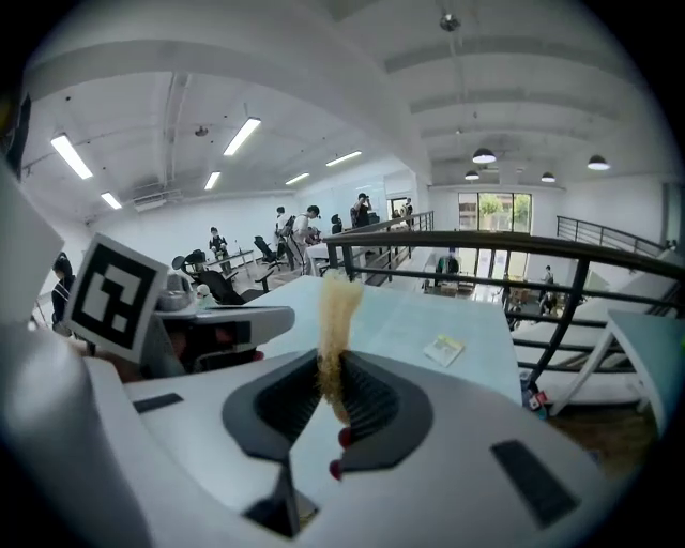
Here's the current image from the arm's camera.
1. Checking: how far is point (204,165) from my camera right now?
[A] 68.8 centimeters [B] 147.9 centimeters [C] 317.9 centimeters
C
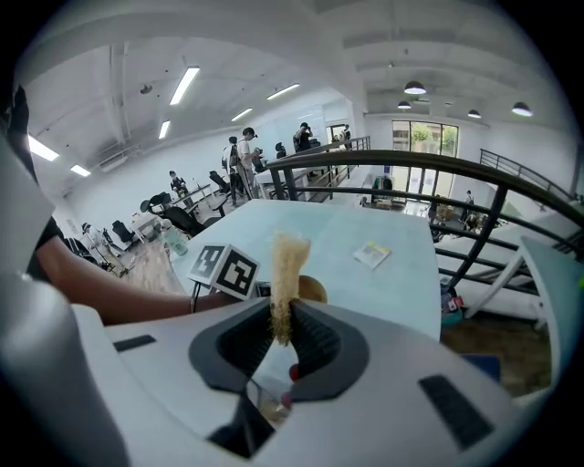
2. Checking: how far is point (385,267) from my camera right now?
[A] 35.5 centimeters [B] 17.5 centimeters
A
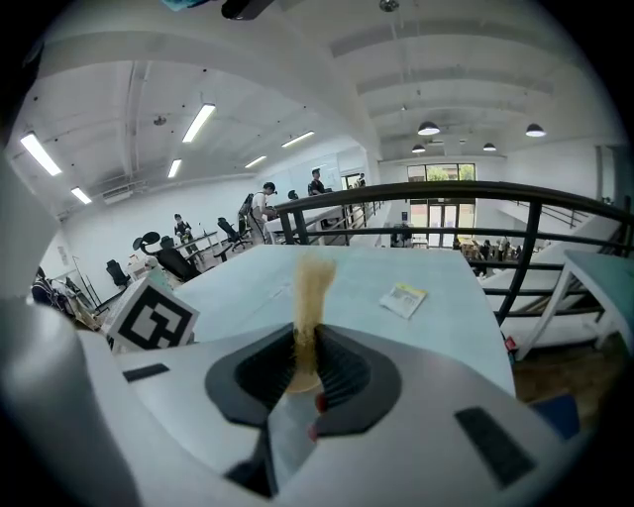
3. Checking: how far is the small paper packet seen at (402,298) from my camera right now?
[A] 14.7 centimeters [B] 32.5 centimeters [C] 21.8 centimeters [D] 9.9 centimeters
B
